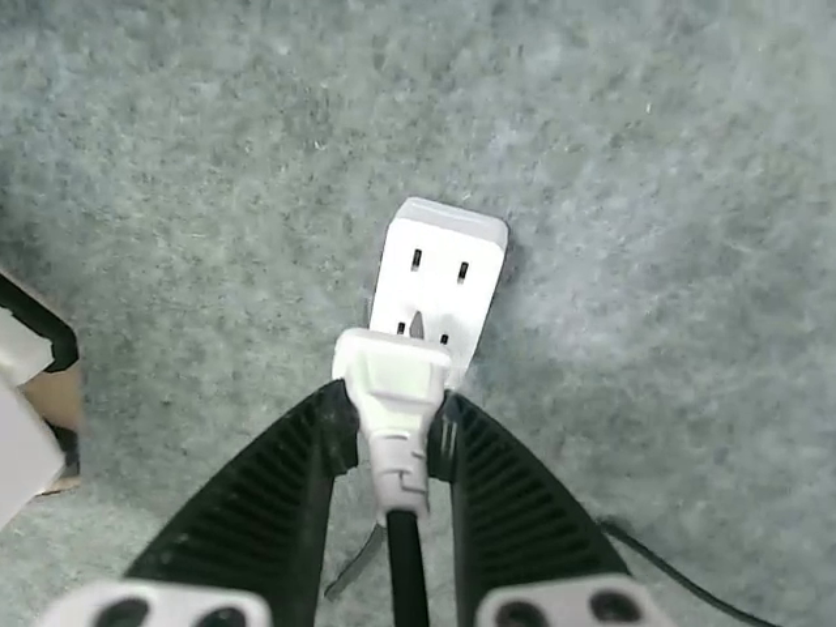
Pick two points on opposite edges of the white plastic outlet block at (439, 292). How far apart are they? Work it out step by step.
True size ≈ 3.0 cm
Edges: (379, 276), (489, 307)
Size in pixels = √((489 - 379)² + (307 - 276)²) = 114 px
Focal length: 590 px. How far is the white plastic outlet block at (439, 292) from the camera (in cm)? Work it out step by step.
Depth = focal length × true size / size in pixels = 590 × 3.0 / 114 = 15.5 cm
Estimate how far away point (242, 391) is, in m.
0.203
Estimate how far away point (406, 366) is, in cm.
12.7
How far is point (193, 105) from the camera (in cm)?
15.6
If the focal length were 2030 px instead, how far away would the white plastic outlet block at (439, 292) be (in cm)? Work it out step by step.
Depth = focal length × true size / size in pixels = 2030 × 3.0 / 114 = 53.4 cm
